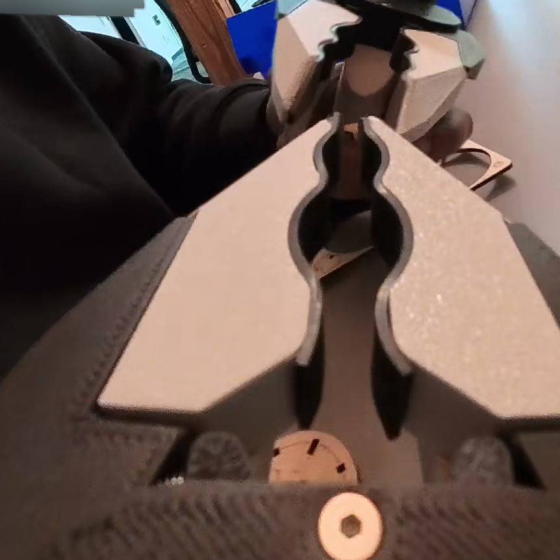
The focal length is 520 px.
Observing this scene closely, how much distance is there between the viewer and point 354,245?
0.298 metres

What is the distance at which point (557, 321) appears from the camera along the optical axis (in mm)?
74

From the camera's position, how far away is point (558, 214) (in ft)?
0.788

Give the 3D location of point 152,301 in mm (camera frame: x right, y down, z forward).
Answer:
(-18, 2, 84)

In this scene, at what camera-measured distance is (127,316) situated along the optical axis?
0.273ft

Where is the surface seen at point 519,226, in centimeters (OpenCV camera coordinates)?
(4.3, -1.0, 8.9)

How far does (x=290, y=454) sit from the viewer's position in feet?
0.719

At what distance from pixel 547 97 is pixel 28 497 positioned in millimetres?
366

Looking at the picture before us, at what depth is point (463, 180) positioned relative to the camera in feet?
0.979

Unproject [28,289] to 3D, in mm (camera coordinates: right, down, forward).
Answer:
(-121, -1, 287)

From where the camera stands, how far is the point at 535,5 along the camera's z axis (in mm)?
467

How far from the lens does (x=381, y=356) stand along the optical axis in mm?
79

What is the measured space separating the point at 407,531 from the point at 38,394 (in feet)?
0.156

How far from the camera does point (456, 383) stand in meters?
0.069
